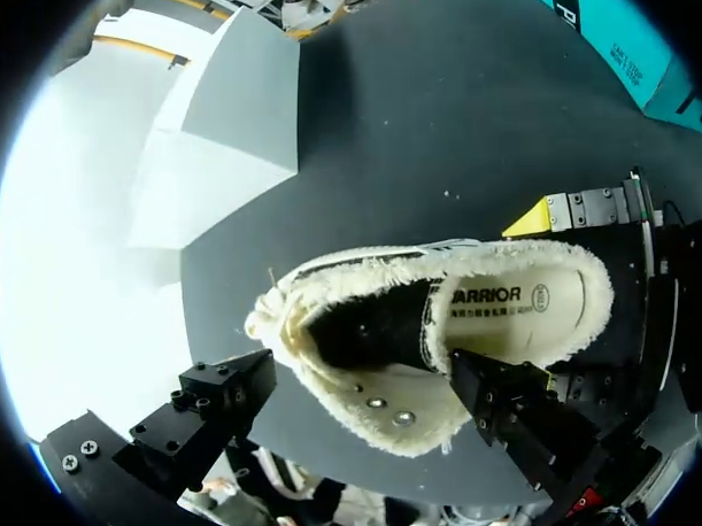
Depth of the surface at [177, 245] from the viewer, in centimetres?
40.1 cm
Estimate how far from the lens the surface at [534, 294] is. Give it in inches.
4.4 in
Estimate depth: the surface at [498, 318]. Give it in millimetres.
127 mm
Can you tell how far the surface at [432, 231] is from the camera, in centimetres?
17.6 cm
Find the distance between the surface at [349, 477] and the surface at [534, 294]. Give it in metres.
0.282 m
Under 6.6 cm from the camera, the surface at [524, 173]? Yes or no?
no
